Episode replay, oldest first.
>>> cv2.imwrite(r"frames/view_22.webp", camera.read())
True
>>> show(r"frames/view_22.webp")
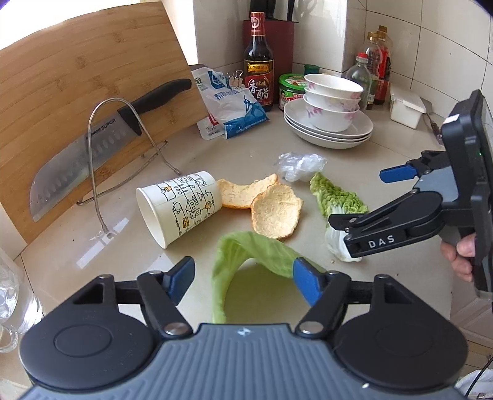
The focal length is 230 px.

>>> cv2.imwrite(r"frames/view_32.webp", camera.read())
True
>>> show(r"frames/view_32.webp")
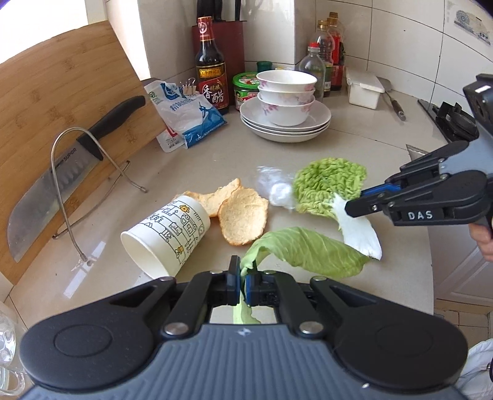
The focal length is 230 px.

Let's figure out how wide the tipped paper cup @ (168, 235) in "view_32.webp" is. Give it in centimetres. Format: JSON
{"estimate_cm": 5.9}

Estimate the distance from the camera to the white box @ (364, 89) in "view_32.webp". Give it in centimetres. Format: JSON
{"estimate_cm": 51.8}

